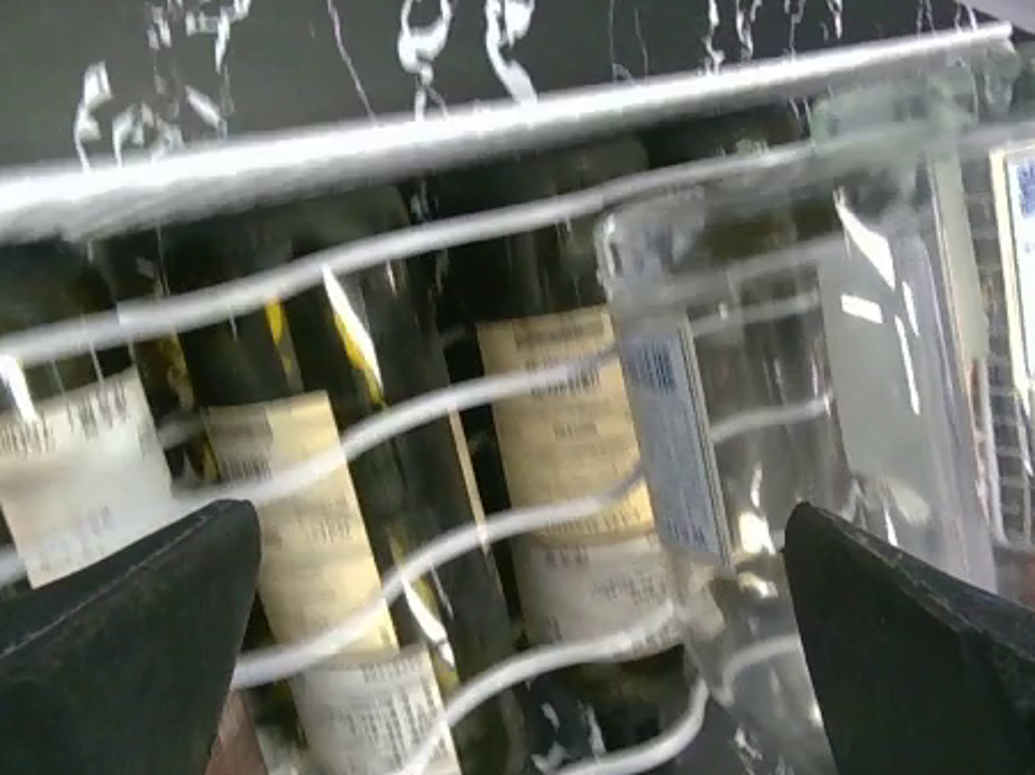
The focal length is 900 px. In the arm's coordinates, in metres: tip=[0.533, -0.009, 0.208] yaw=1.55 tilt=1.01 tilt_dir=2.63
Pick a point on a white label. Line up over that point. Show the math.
White label: pixel (76, 464)
Where the gripper would land: (259, 466)
Error right in the image ≈ -0.048 m
Error up in the image ≈ 0.004 m
Image right, in the arm's axes = (cos(yaw), sin(yaw)) = (cos(1.55), sin(1.55)) = (0.021, 1.000)
Image up, in the arm's axes = (-sin(yaw), cos(yaw)) = (-1.000, 0.021)
Move = error right × image right + error up × image up = -0.048 × (0.021, 1.000) + 0.004 × (-1.000, 0.021) = (-0.005, -0.048) m
Target = tip + move = (0.533, -0.009) + (-0.005, -0.048) = (0.528, -0.057) m
Distance to move = √((-0.005)² + (-0.048)²) = 0.048 m
Lined up already (within 0.02 m)? 0.048 ≥ 0.02, so no
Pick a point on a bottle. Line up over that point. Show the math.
Bottle: pixel (297, 370)
Where the gripper would land: (259, 466)
Error right in the image ≈ 0.008 m
Error up in the image ≈ 0.026 m
Image right, in the arm's axes = (cos(yaw), sin(yaw)) = (cos(1.55), sin(1.55)) = (0.021, 1.000)
Image up, in the arm's axes = (-sin(yaw), cos(yaw)) = (-1.000, 0.021)
Move = error right × image right + error up × image up = 0.008 × (0.021, 1.000) + 0.026 × (-1.000, 0.021) = (-0.026, 0.009) m
Target = tip + move = (0.533, -0.009) + (-0.026, 0.009) = (0.507, 0.000) m
Distance to move = √((-0.026)² + 0.009²) = 0.028 m
Lined up already (within 0.02 m)? 0.028 ≥ 0.02, so no
